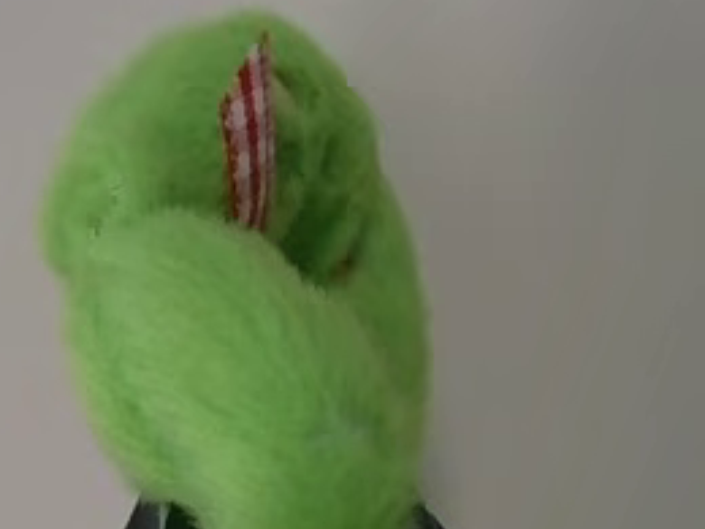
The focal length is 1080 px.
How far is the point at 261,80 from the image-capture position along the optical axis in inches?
3.86

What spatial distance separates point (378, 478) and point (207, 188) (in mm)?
32

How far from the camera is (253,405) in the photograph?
69mm

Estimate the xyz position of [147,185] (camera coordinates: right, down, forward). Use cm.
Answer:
(-1.7, -0.6, 8.8)

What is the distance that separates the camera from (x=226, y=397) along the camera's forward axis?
0.069 metres

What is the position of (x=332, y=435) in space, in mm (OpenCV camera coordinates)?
(-1, 11, 69)

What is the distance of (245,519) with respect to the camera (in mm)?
65

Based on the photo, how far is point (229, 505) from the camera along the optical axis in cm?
6.6

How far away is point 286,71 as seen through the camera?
10.2cm

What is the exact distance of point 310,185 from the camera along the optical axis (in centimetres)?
9.7

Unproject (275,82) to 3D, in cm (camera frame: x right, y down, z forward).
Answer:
(-0.7, -1.6, 9.9)

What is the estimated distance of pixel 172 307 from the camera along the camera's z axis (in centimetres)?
7.3

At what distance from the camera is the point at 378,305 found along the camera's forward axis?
3.78 inches
